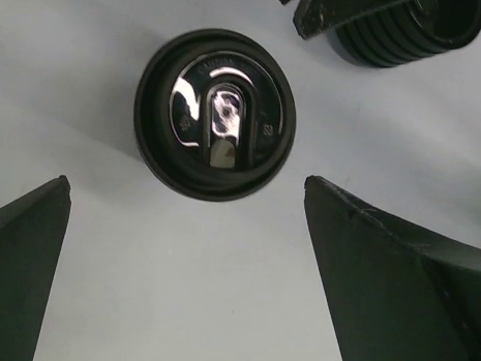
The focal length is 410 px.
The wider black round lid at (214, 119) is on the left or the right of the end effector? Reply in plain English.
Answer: To bring the tool in line with the wider black round lid at (214, 119), nudge it right.
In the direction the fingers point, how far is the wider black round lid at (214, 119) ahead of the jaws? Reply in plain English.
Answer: Projected onto the approach axis, the distance from the fingertips to the wider black round lid at (214, 119) comes to 4.9 centimetres.
